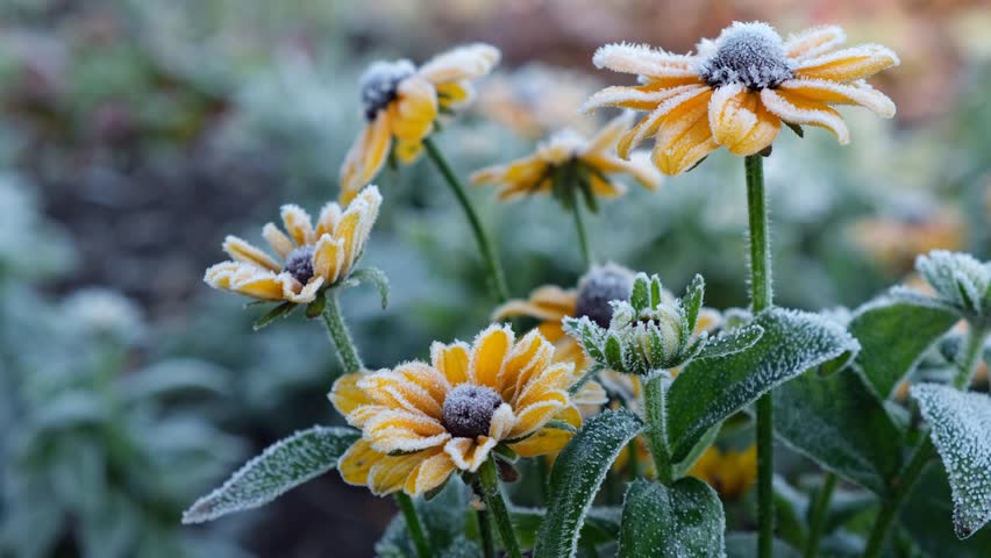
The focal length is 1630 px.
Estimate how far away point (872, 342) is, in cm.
40.8
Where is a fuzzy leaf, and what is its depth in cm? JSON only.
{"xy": [749, 373], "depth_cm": 36.8}
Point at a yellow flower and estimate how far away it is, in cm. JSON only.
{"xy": [741, 90], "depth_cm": 36.4}
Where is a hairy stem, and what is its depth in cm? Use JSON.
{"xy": [471, 219], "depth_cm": 44.2}
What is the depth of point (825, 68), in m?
0.37
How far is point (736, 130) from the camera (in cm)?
35.0
